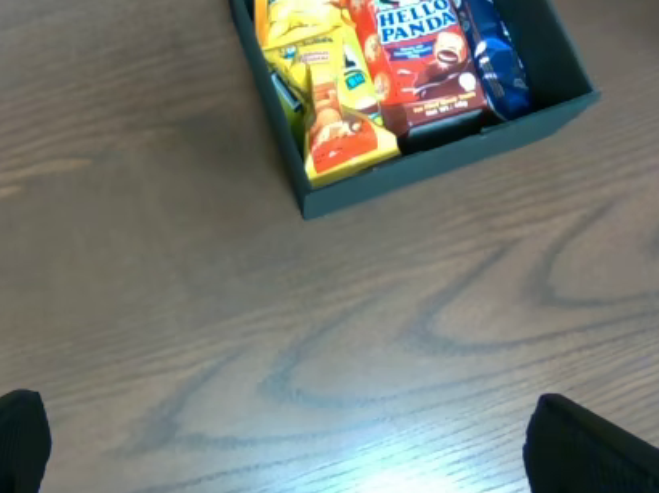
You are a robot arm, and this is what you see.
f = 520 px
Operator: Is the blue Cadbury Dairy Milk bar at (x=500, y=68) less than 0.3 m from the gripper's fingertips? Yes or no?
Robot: no
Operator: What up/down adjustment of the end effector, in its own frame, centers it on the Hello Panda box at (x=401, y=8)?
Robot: 0.054 m up
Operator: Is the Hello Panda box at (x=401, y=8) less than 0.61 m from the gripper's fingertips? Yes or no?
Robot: yes
